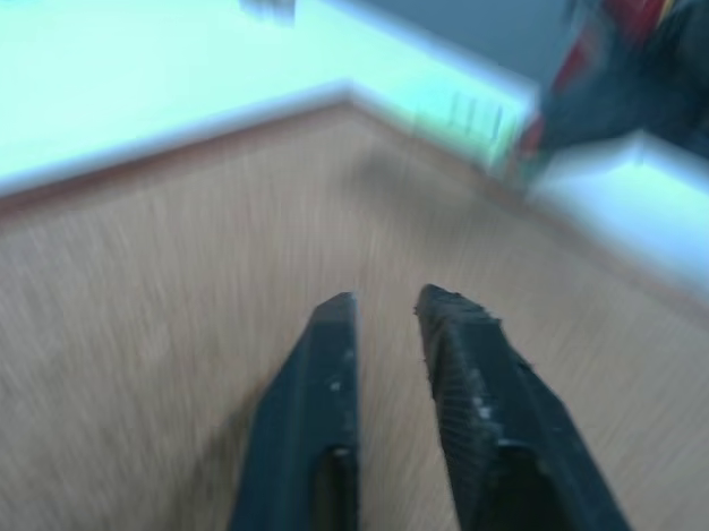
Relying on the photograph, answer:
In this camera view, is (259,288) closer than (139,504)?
No

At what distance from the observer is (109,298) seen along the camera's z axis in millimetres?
146

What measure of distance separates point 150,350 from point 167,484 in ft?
0.14

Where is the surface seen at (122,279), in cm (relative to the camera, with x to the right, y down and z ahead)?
(-8.2, 0.5, 15.4)

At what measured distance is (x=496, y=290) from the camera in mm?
219

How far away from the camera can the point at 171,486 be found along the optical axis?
0.11 m

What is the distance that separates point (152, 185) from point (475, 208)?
7.19 inches

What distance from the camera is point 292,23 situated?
528mm

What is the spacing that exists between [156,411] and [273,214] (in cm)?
11.2

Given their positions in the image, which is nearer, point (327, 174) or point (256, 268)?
point (256, 268)

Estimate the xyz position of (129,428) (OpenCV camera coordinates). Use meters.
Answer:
(-0.061, 0.044, 0.118)

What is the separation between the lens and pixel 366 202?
247 mm

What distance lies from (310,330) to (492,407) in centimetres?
3.3

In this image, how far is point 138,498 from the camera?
10.6cm

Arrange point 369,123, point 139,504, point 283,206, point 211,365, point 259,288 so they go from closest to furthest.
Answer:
point 139,504 → point 211,365 → point 259,288 → point 283,206 → point 369,123

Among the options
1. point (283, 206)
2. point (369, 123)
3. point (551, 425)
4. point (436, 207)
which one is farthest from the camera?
point (369, 123)

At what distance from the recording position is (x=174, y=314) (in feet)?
0.49

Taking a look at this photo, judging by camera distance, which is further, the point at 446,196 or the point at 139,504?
the point at 446,196

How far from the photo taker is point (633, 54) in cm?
17.6

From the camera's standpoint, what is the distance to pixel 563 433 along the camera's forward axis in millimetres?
62

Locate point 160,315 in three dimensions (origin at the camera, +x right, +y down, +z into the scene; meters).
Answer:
(-0.065, 0.017, 0.148)

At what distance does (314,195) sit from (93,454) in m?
0.16

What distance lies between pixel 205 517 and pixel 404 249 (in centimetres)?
14.9
